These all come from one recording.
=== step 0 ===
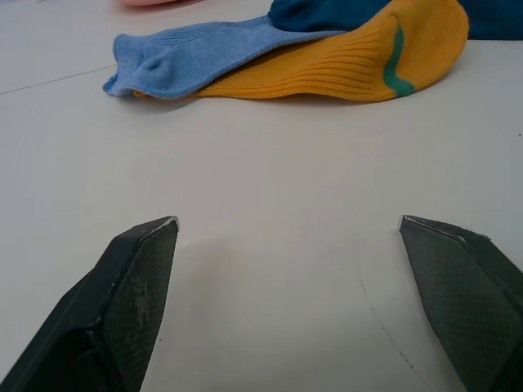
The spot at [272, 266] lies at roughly eleven centimetres from the camera.
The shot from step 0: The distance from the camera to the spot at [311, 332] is nine centimetres.
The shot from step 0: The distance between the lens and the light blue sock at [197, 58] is twenty-one centimetres.
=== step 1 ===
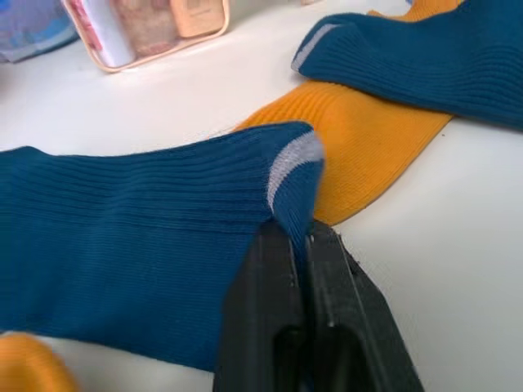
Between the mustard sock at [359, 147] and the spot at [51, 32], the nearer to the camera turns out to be the mustard sock at [359, 147].
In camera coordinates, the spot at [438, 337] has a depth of eight centimetres.
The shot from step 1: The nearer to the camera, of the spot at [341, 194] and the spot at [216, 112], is the spot at [341, 194].
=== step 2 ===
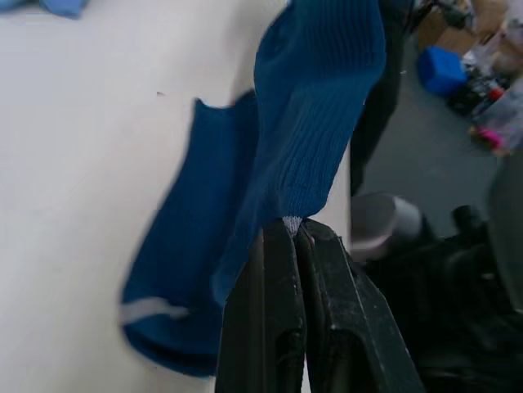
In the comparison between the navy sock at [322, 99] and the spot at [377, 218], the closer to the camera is the navy sock at [322, 99].
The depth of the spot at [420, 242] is thirty-six centimetres.
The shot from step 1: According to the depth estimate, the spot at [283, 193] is nine centimetres from the camera.
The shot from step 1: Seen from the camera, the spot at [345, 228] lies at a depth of eleven centimetres.
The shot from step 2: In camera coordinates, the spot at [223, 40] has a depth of thirty-two centimetres.
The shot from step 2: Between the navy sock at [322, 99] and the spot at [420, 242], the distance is thirty centimetres.
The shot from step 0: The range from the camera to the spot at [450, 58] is sixteen centimetres.
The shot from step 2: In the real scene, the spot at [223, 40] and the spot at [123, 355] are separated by twenty-nine centimetres, point to point.
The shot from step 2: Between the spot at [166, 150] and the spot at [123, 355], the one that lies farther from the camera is the spot at [166, 150].
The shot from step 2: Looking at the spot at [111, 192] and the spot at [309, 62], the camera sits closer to the spot at [309, 62].
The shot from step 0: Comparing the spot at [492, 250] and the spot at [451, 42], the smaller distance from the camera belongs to the spot at [492, 250].
